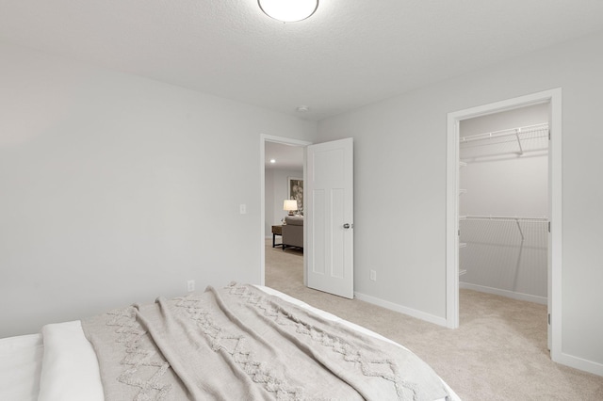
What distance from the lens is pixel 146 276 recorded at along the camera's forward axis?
113 inches

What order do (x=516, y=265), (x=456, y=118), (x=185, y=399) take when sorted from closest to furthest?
(x=185, y=399), (x=456, y=118), (x=516, y=265)

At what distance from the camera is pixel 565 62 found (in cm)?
228

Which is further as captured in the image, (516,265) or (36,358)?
(516,265)

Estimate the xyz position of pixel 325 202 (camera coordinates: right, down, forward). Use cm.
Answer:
(32, 3, 407)

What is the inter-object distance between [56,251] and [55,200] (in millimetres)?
413

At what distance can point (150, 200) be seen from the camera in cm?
290

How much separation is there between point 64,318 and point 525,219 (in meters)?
4.93

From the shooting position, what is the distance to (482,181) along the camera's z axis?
4160 millimetres

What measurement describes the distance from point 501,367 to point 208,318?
83.5 inches

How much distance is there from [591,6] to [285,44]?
6.36 ft

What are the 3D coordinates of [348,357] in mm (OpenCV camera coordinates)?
(186, 626, 1213)

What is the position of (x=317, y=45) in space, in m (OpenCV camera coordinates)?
(0.12, -1.18, 2.31)

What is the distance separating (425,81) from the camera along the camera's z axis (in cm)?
300

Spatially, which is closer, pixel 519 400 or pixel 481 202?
pixel 519 400

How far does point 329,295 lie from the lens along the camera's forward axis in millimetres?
3977

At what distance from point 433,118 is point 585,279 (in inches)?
71.1

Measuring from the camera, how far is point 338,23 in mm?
2023

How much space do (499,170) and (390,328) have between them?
2.62 m

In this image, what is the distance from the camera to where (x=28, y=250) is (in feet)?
7.59

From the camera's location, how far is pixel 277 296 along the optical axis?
6.91 ft

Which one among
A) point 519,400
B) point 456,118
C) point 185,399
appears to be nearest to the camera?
point 185,399

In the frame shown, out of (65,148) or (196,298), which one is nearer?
(196,298)
